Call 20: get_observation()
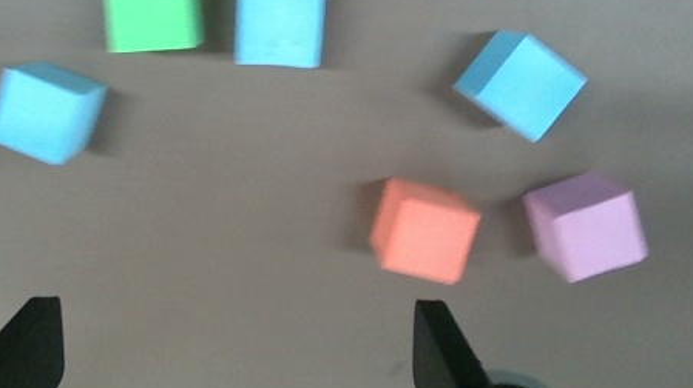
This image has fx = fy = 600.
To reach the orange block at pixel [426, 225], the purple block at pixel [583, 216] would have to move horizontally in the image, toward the left.
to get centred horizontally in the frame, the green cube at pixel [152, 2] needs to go right.
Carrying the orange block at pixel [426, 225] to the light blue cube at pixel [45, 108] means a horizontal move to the left in the frame.
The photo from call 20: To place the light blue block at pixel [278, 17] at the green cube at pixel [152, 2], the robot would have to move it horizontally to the left in the image.
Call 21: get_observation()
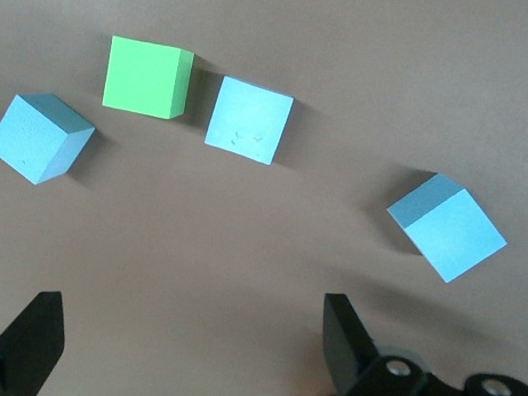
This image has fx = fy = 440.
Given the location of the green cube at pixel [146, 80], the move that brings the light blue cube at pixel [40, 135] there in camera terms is 9.9 centimeters to the right, 4.6 centimeters up and 2.2 centimeters back.
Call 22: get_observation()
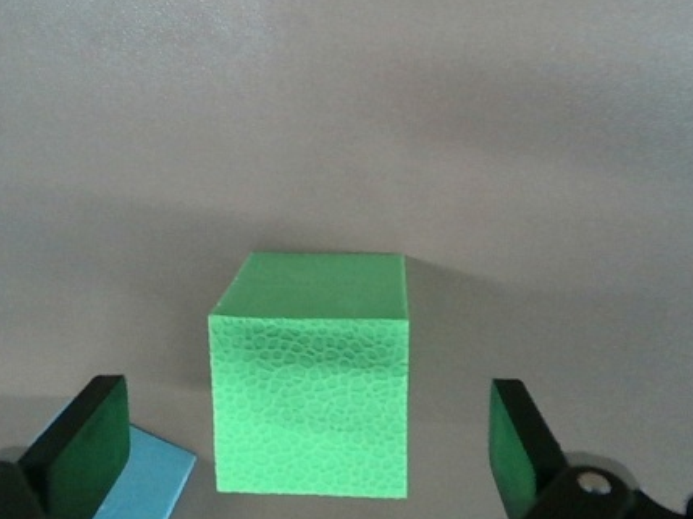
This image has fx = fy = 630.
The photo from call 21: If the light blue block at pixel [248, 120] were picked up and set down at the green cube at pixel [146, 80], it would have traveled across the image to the left.
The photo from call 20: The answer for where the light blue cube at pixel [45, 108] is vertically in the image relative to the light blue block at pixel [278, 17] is down.
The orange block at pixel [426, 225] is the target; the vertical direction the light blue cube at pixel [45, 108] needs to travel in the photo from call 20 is down.
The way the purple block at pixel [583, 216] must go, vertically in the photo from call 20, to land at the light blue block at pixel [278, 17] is up.
